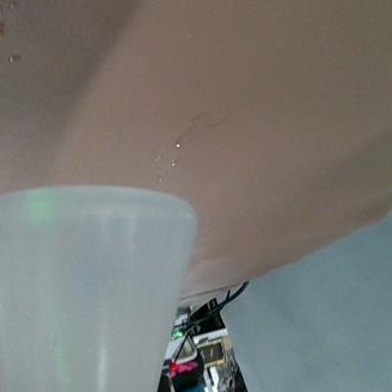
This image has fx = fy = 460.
depth of the translucent bottle located at <80, 335> - 10.5 cm
the surface at <192, 50>–the surface at <189, 30> distance - 1.7 cm
the surface at <192, 50> range from camera - 25.5 cm
nearer of the surface at <290, 197> and the surface at <66, 264> - the surface at <66, 264>
distance from the translucent bottle located at <80, 335> to the surface at <67, 113> - 18.4 cm
the surface at <66, 264> distance from the surface at <309, 54> - 24.2 cm
estimated depth of the surface at <189, 30> - 23.9 cm
